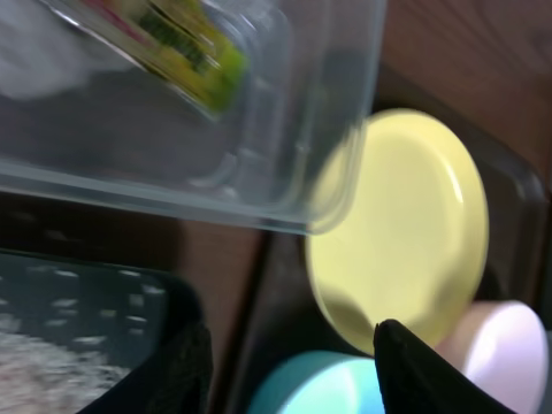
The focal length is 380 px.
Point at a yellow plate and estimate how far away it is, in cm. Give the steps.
Location: (396, 263)
Edge pixels: (351, 343), (457, 139)
Span in the image = sqrt((457 - 351)^2 + (343 - 139)^2) = 230 px
Actual span ≈ 18.4 cm
Distance = focal length * actual span / span in the image = 380 * 18.4 / 230 = 30.4 cm
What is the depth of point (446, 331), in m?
0.306
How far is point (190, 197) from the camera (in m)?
0.217
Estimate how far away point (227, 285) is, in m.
0.236
